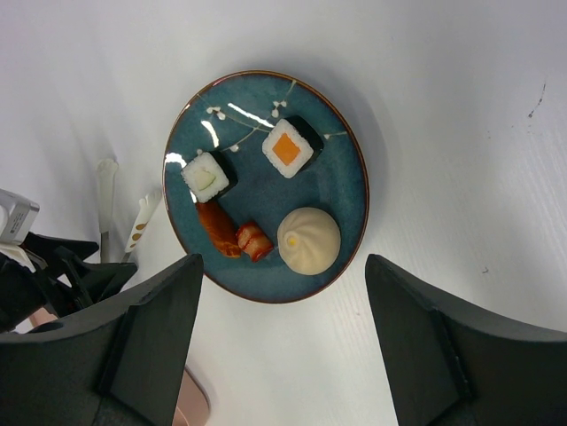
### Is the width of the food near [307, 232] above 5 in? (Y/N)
N

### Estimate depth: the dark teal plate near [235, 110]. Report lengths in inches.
roughly 12.7 in

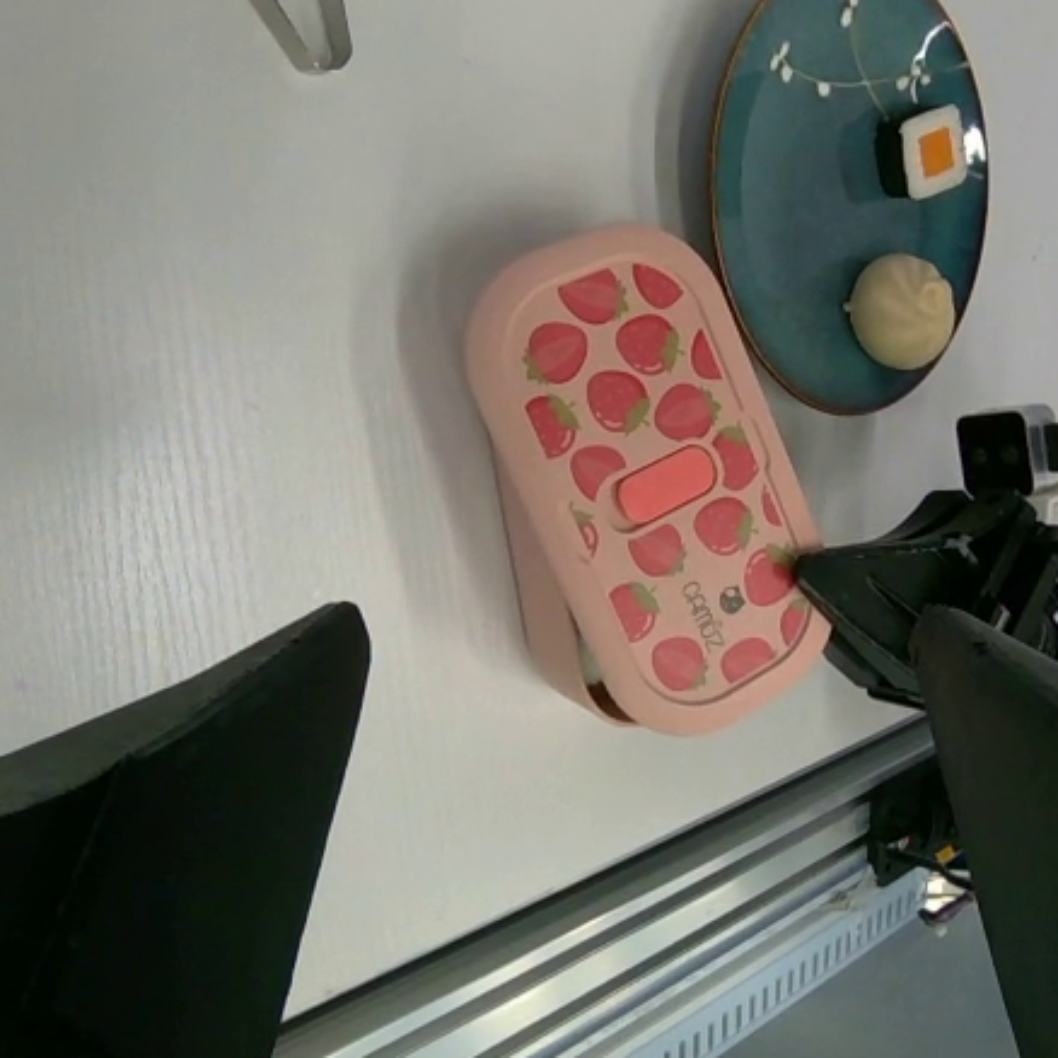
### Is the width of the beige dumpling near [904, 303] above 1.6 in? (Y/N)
Y

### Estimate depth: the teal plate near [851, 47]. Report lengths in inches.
roughly 17.8 in

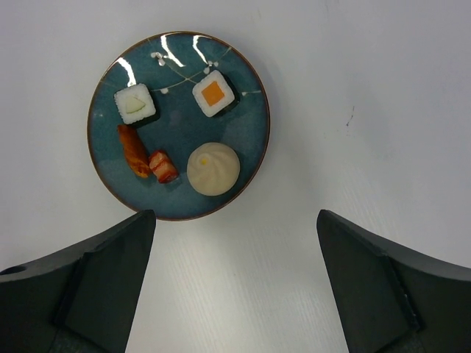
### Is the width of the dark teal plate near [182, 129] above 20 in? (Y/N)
N

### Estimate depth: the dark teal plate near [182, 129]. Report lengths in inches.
roughly 13.5 in

